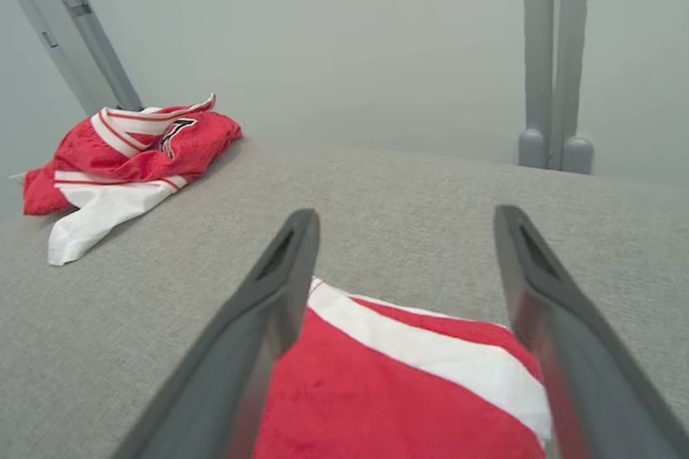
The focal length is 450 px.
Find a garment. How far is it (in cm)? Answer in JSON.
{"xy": [132, 156], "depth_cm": 44.1}
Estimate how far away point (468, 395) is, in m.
0.177
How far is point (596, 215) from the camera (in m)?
0.327
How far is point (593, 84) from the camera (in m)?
0.599
